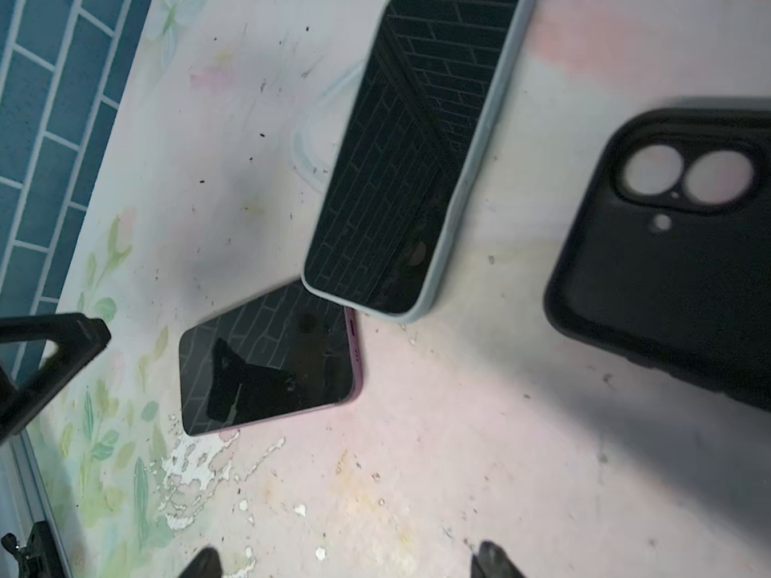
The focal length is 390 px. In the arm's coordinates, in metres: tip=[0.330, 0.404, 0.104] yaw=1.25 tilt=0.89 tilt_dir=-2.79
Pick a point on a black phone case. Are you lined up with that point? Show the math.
Black phone case: pixel (737, 301)
Spot straight below the gripper: (462, 504)
Error right in the image ≈ 0.091 m
Error up in the image ≈ 0.065 m
Image right, in the arm's axes = (cos(yaw), sin(yaw)) = (cos(1.25), sin(1.25)) = (0.315, 0.949)
Image up, in the arm's axes = (-sin(yaw), cos(yaw)) = (-0.949, 0.315)
Move = error right × image right + error up × image up = 0.091 × (0.315, 0.949) + 0.065 × (-0.949, 0.315) = (-0.033, 0.107) m
Goal = tip + move = (0.330, 0.404) + (-0.033, 0.107) = (0.297, 0.511) m
Distance to move = √((-0.033)² + 0.107²) = 0.112 m
Lined up (within 0.02 m)? 0.112 ≥ 0.02, so no
